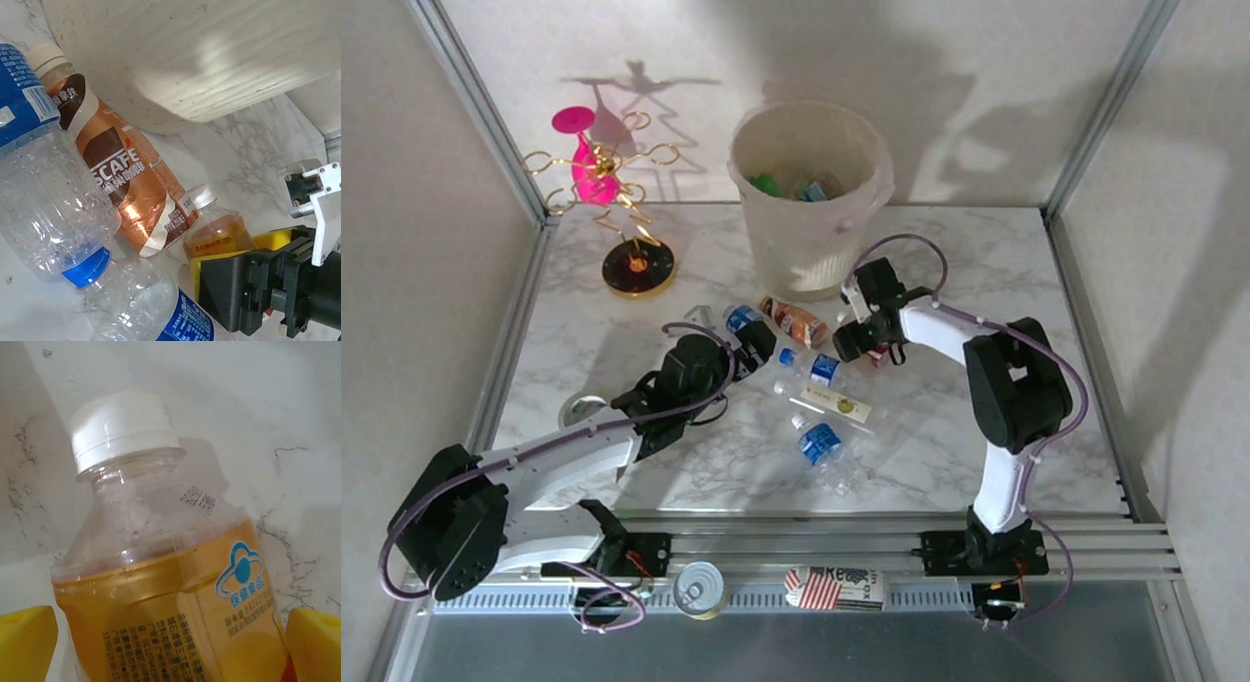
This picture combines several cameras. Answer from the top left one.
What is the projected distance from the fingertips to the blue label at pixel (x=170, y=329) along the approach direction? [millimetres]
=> 93
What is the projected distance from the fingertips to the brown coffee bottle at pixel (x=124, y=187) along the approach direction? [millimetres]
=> 142
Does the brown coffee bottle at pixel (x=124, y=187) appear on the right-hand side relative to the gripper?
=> no
